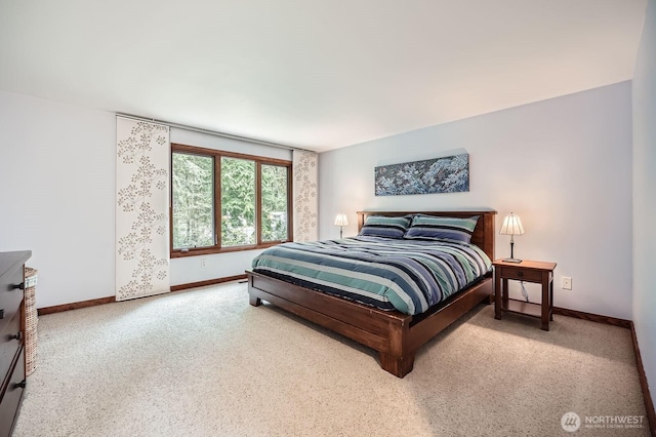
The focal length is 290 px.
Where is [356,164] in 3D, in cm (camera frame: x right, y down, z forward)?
(49, -93, 493)

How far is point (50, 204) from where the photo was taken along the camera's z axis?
3.04 meters

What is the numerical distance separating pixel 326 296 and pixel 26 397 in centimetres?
193

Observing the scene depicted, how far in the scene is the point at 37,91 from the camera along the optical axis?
9.21ft

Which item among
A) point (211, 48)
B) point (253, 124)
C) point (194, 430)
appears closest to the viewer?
point (194, 430)

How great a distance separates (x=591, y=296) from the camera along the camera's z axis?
2.78 metres

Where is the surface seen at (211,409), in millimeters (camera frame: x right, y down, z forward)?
(-641, 1053, 1571)

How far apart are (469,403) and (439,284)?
0.82 meters

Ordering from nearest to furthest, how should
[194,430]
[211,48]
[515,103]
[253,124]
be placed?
[194,430] < [211,48] < [515,103] < [253,124]

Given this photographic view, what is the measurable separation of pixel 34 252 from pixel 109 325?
120 cm

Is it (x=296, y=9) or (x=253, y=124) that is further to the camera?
(x=253, y=124)

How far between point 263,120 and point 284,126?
0.34 meters

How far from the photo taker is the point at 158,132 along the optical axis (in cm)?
369

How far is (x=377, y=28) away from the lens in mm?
1852

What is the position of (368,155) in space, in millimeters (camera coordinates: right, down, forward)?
(672, -1046, 4734)

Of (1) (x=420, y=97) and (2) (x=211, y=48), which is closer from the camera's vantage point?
(2) (x=211, y=48)

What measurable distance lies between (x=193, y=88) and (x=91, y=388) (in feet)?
8.13

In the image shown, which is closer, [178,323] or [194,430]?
[194,430]

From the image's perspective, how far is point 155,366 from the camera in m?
2.00

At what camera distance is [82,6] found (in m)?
1.65

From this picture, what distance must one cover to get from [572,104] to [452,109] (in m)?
1.11

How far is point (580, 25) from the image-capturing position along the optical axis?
5.99ft

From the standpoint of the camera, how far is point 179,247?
4.00 m
